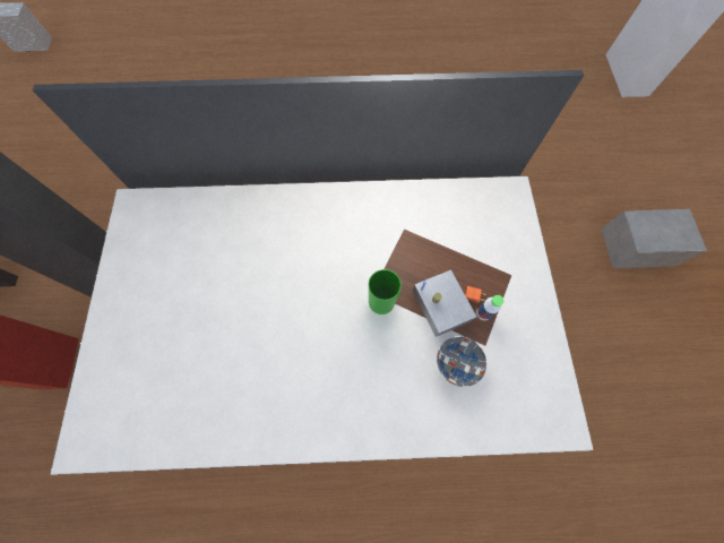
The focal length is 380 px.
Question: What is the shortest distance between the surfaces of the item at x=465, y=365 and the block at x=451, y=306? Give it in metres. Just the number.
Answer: 0.025

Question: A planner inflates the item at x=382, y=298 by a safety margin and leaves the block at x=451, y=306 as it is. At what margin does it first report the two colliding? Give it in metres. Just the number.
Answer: 0.059

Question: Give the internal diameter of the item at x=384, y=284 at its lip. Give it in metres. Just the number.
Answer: 0.083

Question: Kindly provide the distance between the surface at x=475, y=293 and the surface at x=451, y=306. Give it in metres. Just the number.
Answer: 0.102

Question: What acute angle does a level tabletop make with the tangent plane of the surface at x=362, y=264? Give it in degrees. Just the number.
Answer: 0

